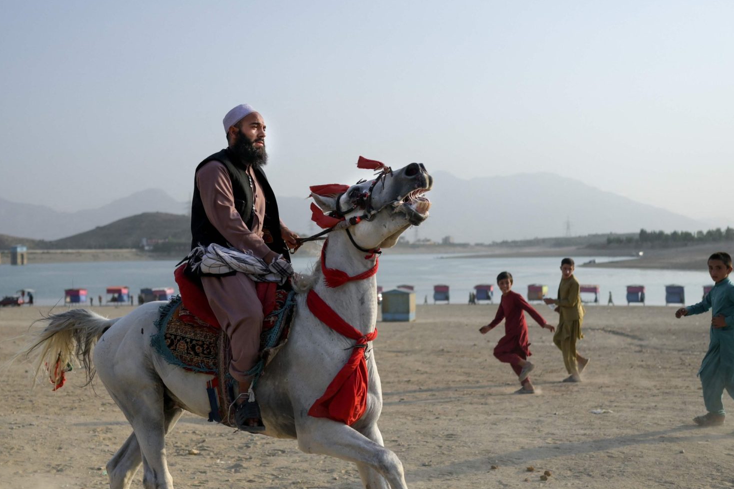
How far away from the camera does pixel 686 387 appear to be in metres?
12.8

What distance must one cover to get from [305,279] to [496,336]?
18.4 metres

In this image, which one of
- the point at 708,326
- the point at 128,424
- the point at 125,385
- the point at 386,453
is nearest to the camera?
the point at 386,453

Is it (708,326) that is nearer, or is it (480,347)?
(480,347)

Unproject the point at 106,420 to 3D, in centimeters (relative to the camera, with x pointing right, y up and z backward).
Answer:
(-369, -250, -1024)

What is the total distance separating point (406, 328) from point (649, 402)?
14.5 metres

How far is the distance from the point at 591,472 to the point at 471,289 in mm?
50469

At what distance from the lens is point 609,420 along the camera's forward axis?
998 cm

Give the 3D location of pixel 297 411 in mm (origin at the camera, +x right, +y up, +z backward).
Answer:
(-437, -1041, -4564)

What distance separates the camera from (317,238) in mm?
4990

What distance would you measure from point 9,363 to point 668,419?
821cm

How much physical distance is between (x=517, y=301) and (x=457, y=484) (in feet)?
21.0

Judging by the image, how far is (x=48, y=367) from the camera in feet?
19.6

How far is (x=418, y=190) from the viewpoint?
419cm

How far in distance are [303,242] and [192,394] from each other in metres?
1.32

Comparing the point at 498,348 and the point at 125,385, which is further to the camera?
the point at 498,348

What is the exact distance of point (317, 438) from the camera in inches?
173

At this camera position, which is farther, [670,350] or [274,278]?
[670,350]

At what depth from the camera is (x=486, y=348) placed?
64.5ft

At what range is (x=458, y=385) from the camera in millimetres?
13607

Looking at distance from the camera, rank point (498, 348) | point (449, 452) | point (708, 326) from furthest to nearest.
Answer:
point (708, 326) > point (498, 348) > point (449, 452)

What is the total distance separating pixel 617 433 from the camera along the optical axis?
362 inches

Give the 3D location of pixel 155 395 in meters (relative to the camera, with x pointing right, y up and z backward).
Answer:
(-1.57, -1.12, -5.36)
